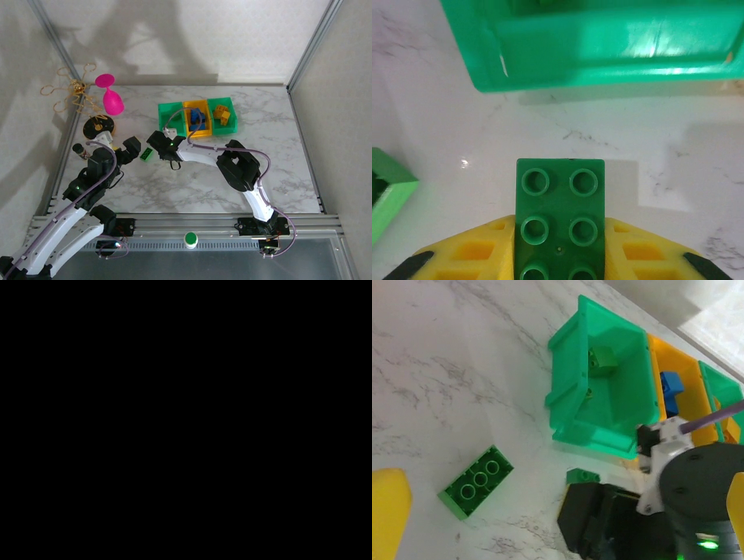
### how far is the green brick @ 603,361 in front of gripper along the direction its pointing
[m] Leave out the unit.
0.340

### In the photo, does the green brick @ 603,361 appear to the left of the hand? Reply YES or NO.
NO

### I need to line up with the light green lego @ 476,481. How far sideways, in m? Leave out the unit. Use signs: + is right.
-0.085

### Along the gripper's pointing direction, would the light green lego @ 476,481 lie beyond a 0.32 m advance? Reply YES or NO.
NO

